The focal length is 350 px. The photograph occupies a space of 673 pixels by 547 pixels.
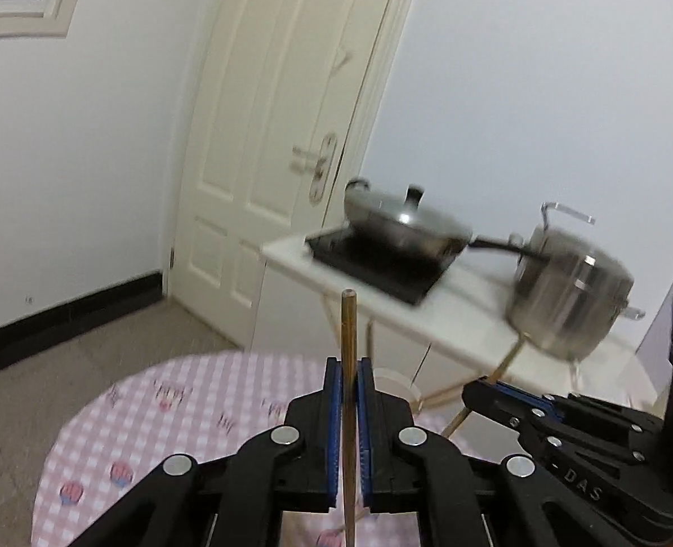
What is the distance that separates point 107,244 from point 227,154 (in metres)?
0.719

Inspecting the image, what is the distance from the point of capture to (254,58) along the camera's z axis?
45.95 inches

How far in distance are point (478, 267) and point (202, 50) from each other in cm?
146.3

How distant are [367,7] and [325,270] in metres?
0.913

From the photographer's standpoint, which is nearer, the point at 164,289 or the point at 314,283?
the point at 314,283

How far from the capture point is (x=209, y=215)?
57.79 inches

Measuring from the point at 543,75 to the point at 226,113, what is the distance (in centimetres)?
117.8

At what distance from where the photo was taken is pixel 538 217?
85.9cm

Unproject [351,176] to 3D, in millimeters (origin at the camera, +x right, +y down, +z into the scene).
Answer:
(46, -313, 1100)

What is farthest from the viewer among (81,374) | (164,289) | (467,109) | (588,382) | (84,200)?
(164,289)

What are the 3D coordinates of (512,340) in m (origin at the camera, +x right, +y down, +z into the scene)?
(0.364, 0.138, 0.648)

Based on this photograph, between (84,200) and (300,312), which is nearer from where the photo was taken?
(300,312)

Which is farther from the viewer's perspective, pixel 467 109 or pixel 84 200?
pixel 84 200

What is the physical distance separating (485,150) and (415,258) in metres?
0.438

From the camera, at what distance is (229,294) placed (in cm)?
153.2

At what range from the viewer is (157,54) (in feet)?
3.778

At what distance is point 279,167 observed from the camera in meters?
1.232

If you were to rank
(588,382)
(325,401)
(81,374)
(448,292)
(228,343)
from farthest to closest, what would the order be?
(228,343), (81,374), (448,292), (588,382), (325,401)

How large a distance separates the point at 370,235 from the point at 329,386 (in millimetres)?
653

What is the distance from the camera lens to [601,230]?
0.773 m

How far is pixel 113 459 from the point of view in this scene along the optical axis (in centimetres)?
28.1

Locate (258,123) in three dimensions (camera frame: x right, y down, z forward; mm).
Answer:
(-300, -574, 1231)

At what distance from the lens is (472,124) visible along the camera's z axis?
0.883m
